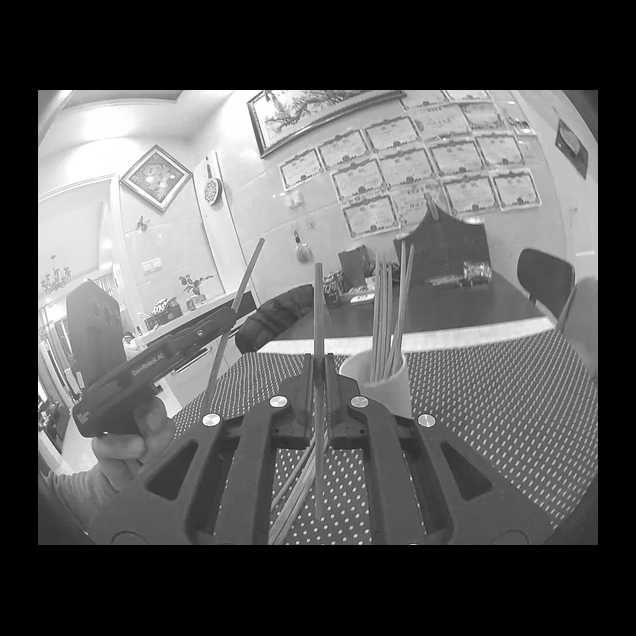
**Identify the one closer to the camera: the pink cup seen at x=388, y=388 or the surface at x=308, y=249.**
the pink cup seen at x=388, y=388

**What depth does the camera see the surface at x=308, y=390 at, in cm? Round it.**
9cm

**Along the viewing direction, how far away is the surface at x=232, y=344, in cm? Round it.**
137cm

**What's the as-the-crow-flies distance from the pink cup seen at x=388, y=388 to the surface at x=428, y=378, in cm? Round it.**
17cm

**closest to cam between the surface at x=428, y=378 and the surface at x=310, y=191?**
the surface at x=428, y=378

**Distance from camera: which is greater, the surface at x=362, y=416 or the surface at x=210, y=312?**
the surface at x=210, y=312

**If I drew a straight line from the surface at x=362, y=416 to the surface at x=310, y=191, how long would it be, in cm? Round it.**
125cm

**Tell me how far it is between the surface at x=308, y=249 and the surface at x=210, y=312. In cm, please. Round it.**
73cm

